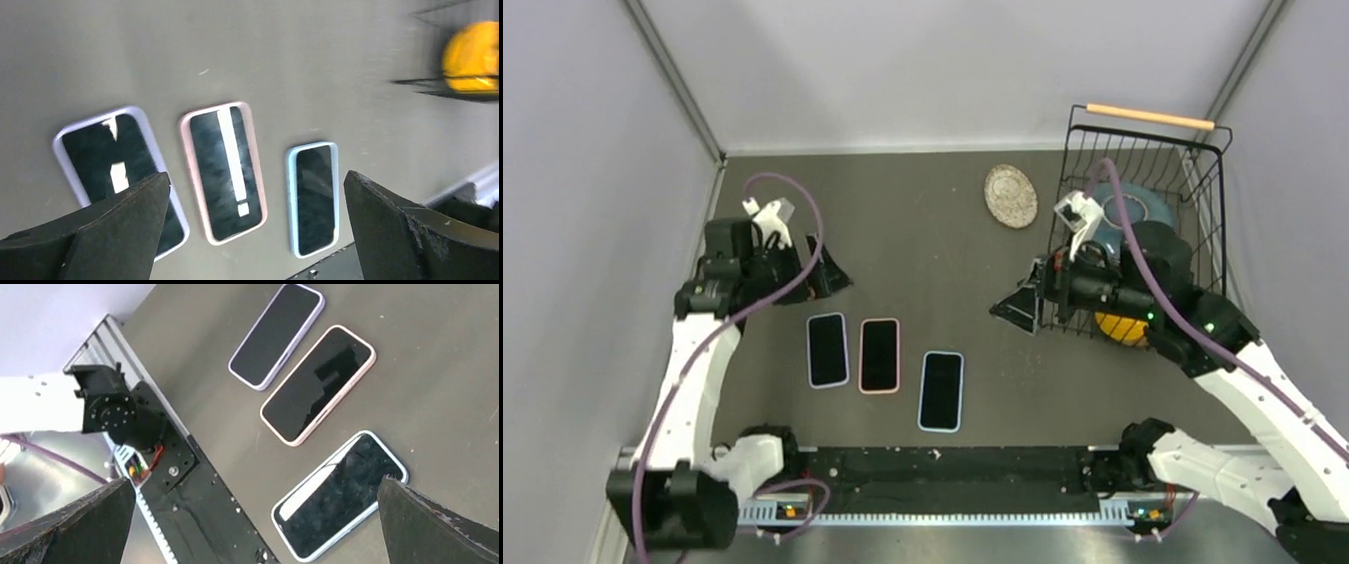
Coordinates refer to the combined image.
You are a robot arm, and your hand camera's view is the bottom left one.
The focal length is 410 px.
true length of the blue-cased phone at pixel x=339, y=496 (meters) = 0.154
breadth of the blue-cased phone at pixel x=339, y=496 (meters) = 0.078
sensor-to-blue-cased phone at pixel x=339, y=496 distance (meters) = 0.443
